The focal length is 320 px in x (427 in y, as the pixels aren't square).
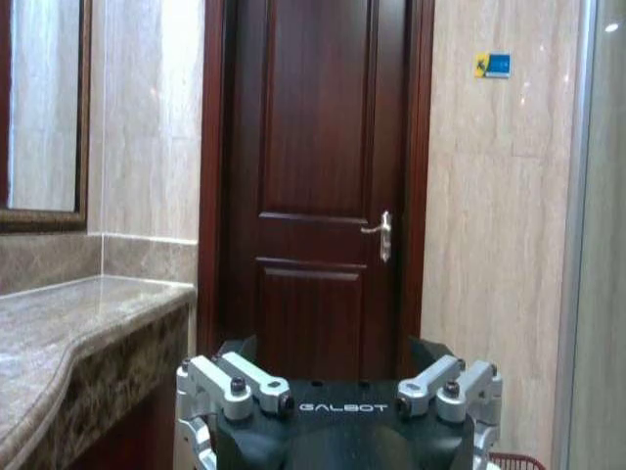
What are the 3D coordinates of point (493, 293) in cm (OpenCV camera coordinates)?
(64.9, 15.5, 118.0)

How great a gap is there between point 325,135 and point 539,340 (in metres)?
1.003

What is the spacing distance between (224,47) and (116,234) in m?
0.675

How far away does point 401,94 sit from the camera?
128.3 cm

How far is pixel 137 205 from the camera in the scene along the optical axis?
3.975 feet

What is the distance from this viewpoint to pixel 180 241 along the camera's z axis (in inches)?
47.10

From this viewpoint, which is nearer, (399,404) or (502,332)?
(399,404)

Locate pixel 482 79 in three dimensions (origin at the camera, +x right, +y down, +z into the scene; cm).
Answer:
(61.0, -44.1, 118.3)

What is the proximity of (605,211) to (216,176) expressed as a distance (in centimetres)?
143.6

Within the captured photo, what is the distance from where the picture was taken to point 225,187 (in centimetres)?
125.0

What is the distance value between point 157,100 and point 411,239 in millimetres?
1042

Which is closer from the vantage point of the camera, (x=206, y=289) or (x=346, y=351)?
(x=206, y=289)

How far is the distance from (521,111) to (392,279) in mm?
669

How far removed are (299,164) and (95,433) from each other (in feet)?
3.006

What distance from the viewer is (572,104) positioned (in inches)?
46.23

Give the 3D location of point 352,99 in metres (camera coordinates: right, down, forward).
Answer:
(0.137, -0.422, 1.295)

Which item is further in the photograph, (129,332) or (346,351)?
(346,351)

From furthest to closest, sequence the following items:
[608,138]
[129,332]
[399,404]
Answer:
1. [608,138]
2. [129,332]
3. [399,404]

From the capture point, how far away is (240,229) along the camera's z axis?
1297 mm

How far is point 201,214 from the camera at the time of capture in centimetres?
118.9

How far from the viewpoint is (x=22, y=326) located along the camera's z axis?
65.8cm

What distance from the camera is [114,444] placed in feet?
2.815

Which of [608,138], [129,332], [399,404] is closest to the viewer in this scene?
[399,404]
